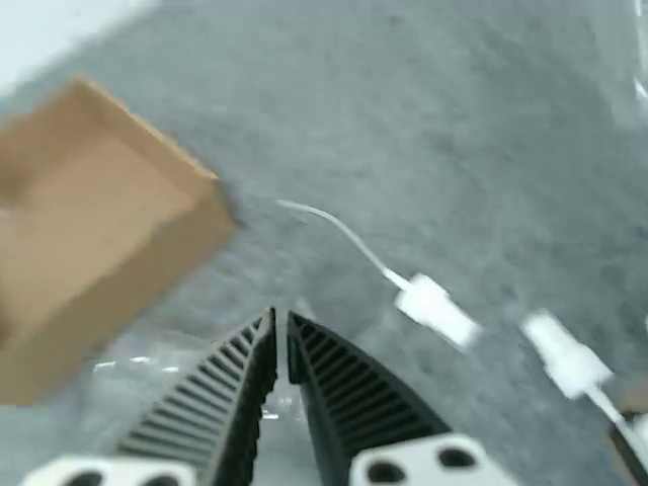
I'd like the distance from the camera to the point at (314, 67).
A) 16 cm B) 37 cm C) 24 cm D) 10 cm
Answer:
B)
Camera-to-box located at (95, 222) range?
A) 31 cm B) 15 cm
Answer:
A)
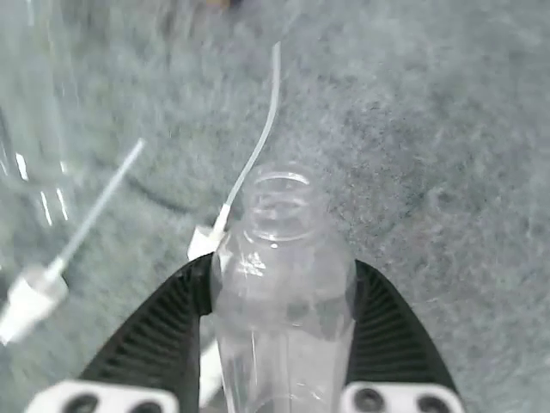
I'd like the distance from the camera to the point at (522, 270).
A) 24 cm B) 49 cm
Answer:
A)
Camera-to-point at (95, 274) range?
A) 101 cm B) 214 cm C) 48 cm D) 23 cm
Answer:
D)
